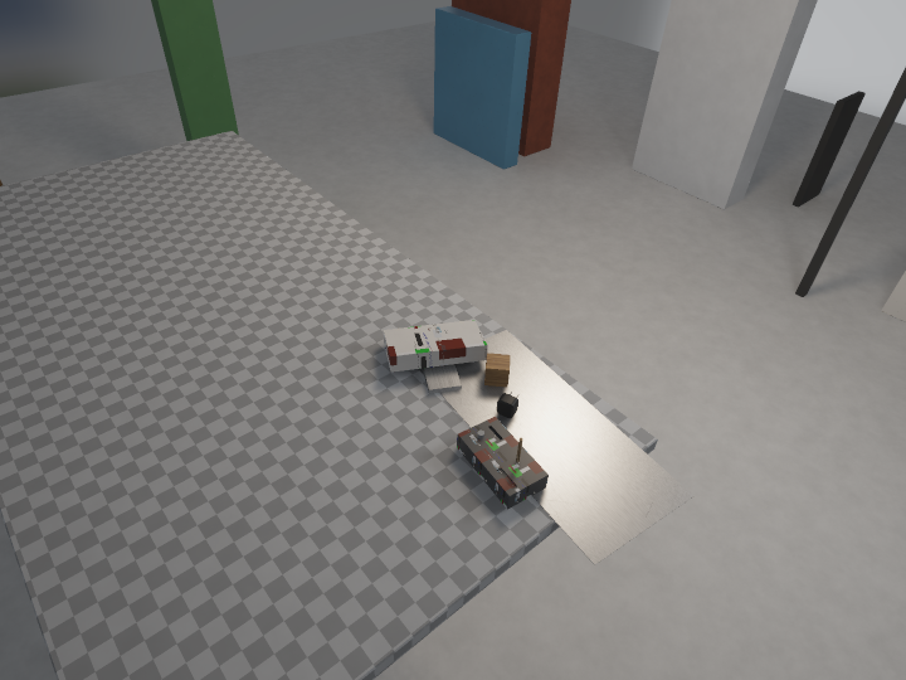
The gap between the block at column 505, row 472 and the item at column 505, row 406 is 3cm.
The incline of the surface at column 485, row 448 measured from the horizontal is 0 deg.
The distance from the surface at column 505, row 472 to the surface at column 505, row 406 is 14cm.
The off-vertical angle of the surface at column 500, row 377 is 0 deg.
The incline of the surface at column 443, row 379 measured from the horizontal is 0 deg.
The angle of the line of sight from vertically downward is 50 deg.
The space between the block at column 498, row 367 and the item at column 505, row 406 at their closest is 3cm.
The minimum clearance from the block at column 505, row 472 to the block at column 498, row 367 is 10cm.
